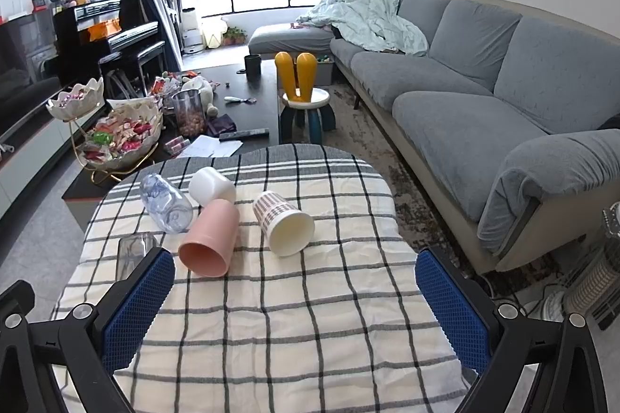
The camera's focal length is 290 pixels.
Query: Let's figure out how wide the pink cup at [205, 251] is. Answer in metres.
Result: 0.067 metres
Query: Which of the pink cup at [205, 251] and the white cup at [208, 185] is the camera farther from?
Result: the white cup
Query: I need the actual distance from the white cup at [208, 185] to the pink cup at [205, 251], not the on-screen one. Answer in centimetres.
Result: 12.3 centimetres
